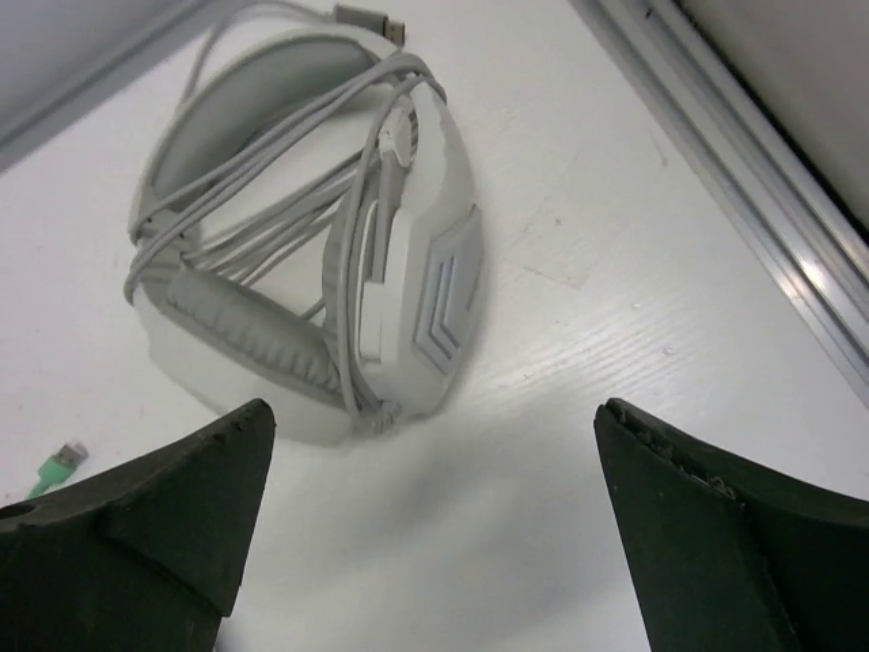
So is the green plug @ (x=56, y=469) left of the fingers, or right of them?

left

If the hand keeps moving straight where it points, how far until the fingertips are level with the green plug @ (x=56, y=469), in centimetres?

~7.3 cm

